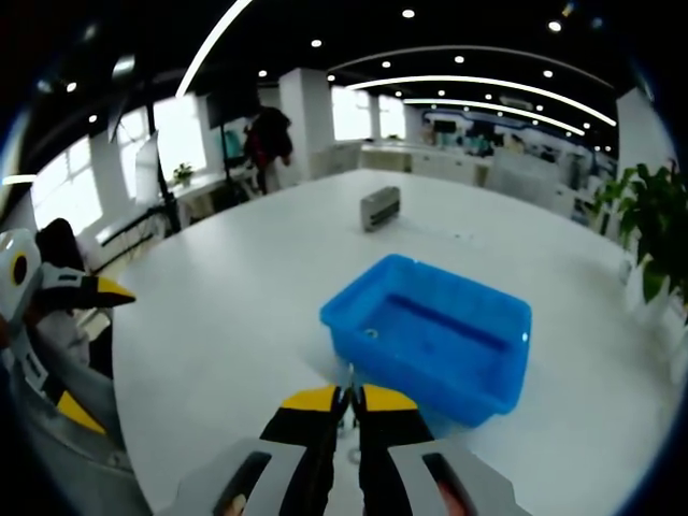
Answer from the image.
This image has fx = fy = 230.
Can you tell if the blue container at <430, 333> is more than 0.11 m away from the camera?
yes
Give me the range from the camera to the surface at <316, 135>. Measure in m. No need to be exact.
3.31 m
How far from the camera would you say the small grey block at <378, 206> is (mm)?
417 mm
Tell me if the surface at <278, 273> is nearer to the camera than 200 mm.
no
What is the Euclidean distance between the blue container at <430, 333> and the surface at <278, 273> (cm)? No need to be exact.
23 cm
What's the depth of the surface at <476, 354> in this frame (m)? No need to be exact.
0.19 m
